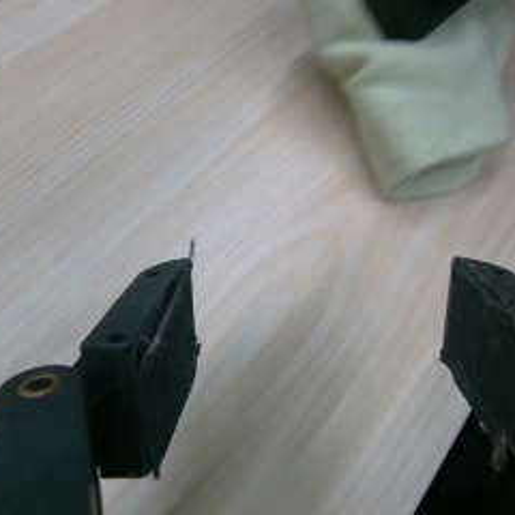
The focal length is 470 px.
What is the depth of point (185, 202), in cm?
14.9
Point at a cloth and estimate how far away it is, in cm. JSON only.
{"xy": [419, 101], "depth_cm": 15.3}
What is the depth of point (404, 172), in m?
0.154
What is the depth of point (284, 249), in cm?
14.7
